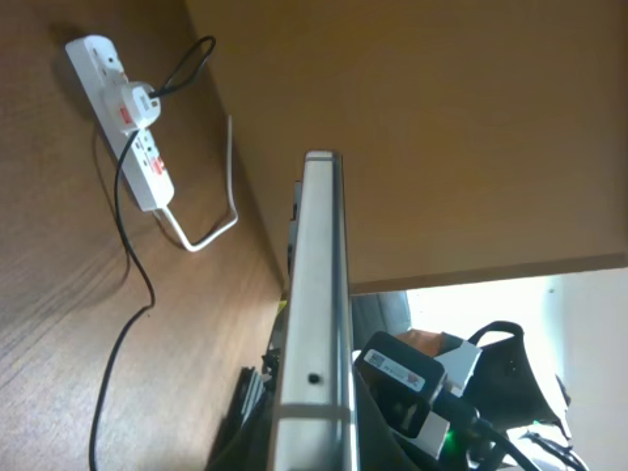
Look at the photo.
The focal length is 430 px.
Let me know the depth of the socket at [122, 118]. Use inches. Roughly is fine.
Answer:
19 inches
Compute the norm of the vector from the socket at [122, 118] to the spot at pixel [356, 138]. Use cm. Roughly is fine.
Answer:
49 centimeters
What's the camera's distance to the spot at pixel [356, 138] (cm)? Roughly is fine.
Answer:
86 centimeters
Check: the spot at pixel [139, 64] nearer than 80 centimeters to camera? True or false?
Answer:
true
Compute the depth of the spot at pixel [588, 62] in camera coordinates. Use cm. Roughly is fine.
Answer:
74 centimeters
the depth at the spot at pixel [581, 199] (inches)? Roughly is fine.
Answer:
33 inches
